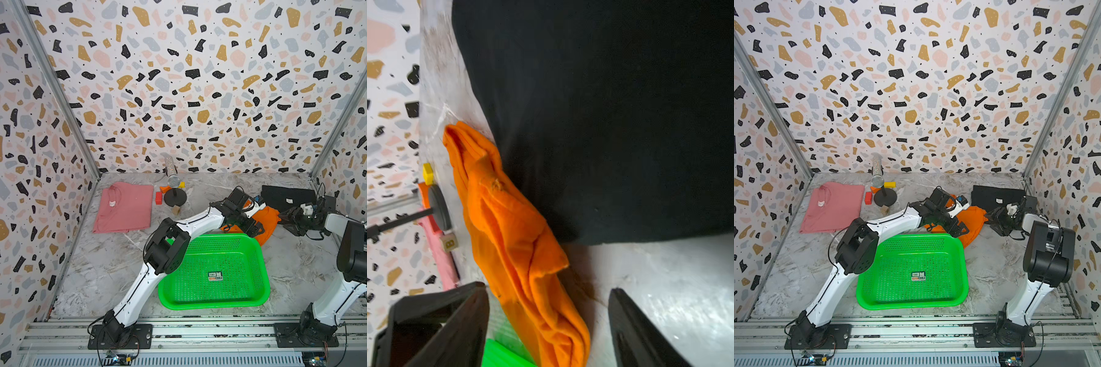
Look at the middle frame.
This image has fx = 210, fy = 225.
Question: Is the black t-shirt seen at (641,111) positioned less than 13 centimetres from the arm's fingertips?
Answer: Yes.

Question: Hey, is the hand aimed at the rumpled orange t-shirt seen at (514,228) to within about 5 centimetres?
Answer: Yes.

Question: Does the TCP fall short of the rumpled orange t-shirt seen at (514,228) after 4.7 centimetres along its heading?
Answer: No.

